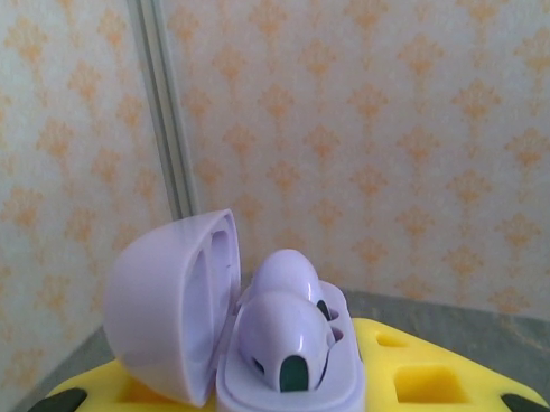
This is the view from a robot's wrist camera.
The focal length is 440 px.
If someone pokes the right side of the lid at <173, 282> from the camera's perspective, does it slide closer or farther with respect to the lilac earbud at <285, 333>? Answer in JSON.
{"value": "farther"}

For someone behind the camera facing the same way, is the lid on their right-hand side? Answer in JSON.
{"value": "no"}

